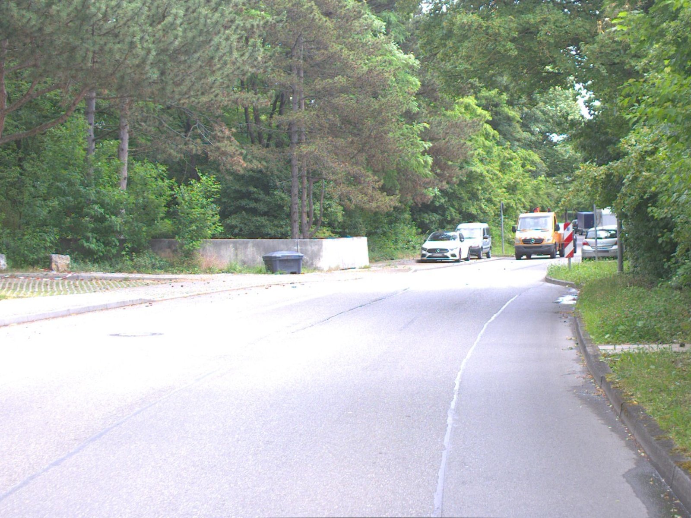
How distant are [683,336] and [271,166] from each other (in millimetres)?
34951

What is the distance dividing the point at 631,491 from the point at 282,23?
4152cm

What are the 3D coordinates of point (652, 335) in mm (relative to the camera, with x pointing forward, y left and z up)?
(16763, -3484, -862)

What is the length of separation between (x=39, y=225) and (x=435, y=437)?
1505 inches

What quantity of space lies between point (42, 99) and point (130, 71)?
635 centimetres

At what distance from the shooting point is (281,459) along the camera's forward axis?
9.56 metres

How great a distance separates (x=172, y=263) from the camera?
43911 mm

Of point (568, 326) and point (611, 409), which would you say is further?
point (568, 326)

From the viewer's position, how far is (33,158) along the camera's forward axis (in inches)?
1978

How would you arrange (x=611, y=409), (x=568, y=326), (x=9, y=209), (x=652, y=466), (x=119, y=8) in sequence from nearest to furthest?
(x=652, y=466) → (x=611, y=409) → (x=568, y=326) → (x=119, y=8) → (x=9, y=209)

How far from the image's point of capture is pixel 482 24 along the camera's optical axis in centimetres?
2352

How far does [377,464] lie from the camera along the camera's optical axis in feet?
30.8

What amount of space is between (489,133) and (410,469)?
206 feet

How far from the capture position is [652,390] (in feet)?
39.0

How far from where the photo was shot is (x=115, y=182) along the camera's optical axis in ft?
144

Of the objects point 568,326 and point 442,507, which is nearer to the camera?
point 442,507

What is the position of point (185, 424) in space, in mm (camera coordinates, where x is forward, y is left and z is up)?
(11237, 1214, -1244)

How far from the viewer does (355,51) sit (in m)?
51.9

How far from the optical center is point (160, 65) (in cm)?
3574

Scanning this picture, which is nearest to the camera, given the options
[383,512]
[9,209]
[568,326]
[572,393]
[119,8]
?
[383,512]

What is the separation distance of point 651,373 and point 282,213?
46.0 m

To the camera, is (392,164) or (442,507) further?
(392,164)

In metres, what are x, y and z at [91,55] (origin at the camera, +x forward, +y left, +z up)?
(35.56, 6.08, 4.83)
